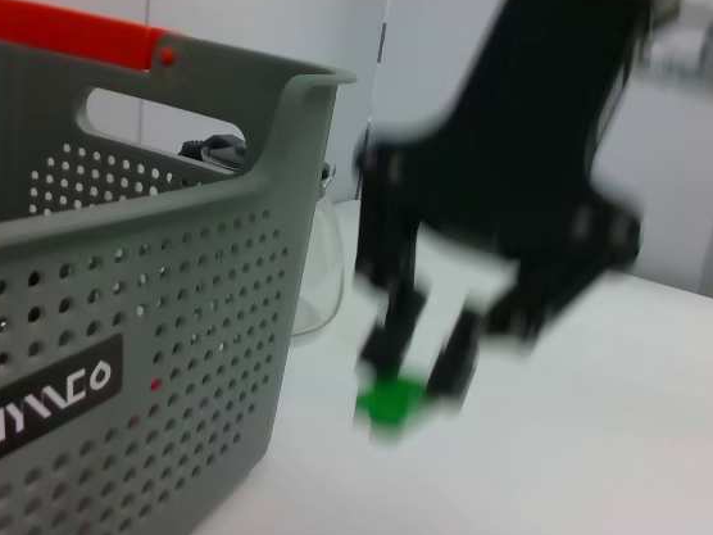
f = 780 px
Which is closer to the camera if you compare the point at (685, 501) and the point at (80, 253)?
The point at (80, 253)
How much further away from here is the point at (629, 108) than the point at (319, 358)?
29.5 centimetres
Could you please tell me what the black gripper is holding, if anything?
A small green object
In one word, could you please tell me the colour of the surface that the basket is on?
White
which one closer to camera, the point at (699, 380) or the bin at (114, 370)?
The bin at (114, 370)
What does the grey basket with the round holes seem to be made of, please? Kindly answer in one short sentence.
The grey basket seems to be made of plastic.
